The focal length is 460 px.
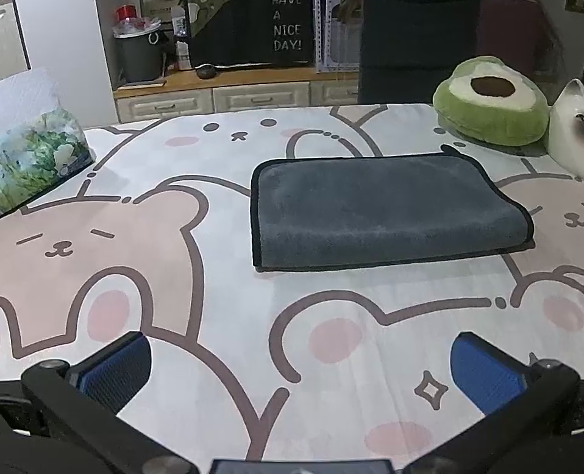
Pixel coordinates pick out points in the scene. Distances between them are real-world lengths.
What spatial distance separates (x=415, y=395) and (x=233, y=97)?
2031 millimetres

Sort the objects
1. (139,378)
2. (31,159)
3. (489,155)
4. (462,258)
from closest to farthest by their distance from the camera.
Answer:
(139,378) → (462,258) → (31,159) → (489,155)

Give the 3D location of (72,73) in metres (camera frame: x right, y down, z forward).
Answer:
(-1.095, -0.808, 1.972)

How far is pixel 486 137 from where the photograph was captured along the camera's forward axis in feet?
1.946

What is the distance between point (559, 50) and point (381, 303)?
241.8cm

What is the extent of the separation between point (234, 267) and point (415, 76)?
3.579ft

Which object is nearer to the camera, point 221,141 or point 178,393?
point 178,393

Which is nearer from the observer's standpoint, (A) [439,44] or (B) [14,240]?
(B) [14,240]

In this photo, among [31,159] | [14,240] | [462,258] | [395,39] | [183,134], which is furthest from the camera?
[395,39]

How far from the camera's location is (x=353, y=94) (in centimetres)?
218.3

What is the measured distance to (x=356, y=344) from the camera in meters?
0.372

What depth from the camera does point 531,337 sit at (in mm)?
365

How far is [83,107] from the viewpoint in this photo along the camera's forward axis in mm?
2101

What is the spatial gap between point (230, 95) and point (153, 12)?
65.1cm

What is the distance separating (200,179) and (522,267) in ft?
1.291

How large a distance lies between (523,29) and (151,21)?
1796mm

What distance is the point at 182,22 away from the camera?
81.61 inches

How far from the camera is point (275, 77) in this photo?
2135mm

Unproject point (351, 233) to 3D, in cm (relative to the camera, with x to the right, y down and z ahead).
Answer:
(5.7, -0.3, 43.9)

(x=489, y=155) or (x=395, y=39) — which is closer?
(x=489, y=155)

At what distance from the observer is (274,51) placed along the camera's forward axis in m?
2.107

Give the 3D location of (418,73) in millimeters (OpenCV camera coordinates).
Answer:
(386, -500, 1294)

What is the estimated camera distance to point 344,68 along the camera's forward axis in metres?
2.128
